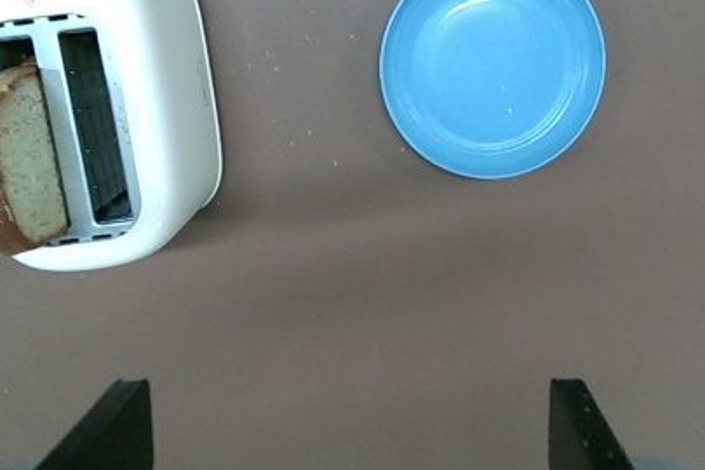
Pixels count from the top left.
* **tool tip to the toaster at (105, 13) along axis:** 277 millimeters
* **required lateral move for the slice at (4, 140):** left
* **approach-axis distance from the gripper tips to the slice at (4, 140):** 224 millimeters
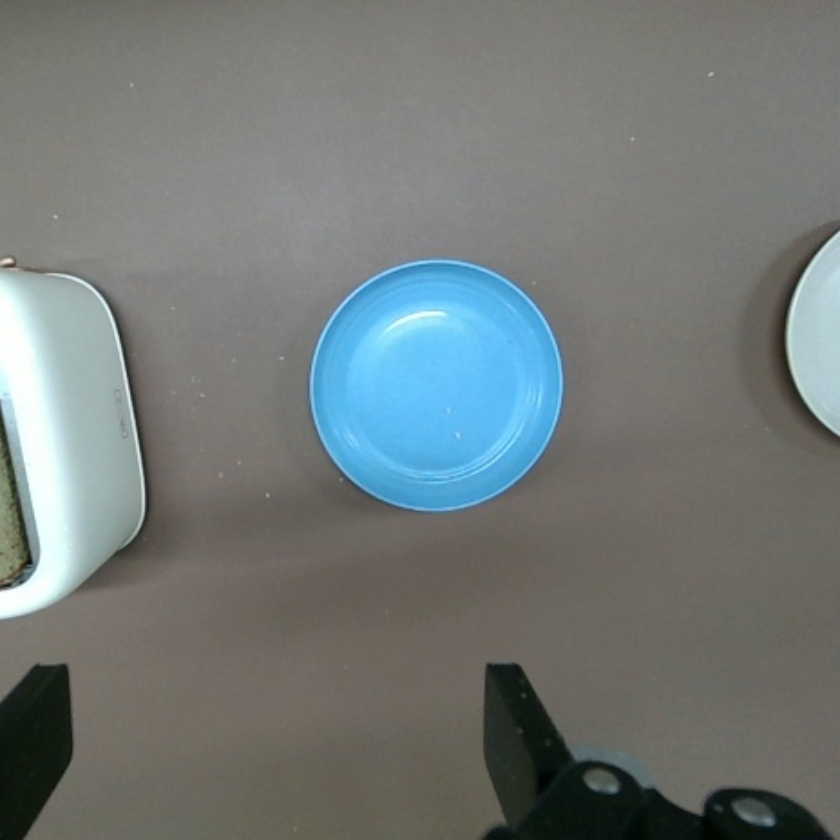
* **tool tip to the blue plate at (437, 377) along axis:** 413 millimeters
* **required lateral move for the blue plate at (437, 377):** right
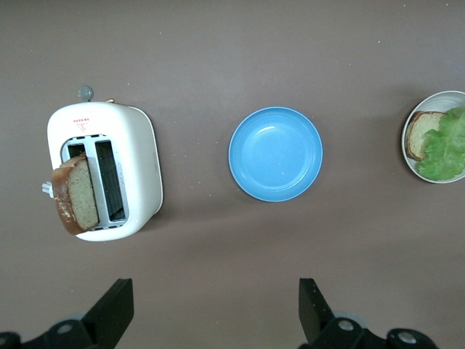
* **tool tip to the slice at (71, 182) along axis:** 224 millimeters
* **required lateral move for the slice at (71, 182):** left
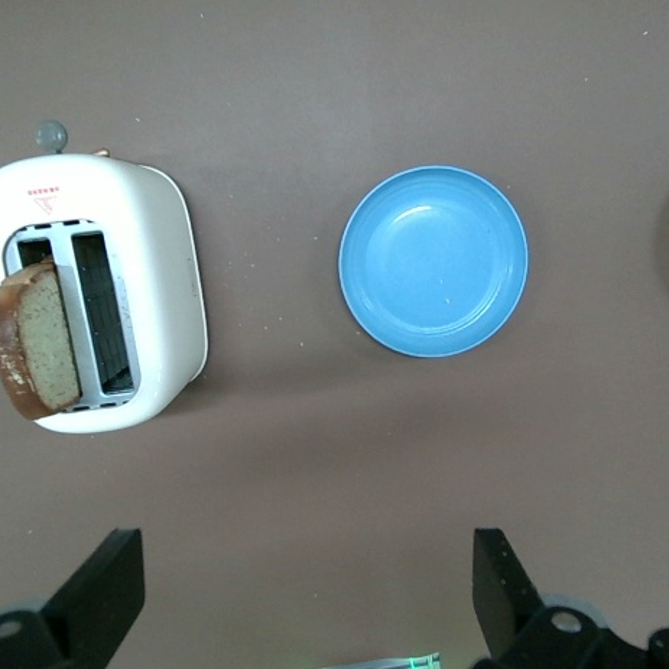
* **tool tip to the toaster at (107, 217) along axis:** 275 millimeters
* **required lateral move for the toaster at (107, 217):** left
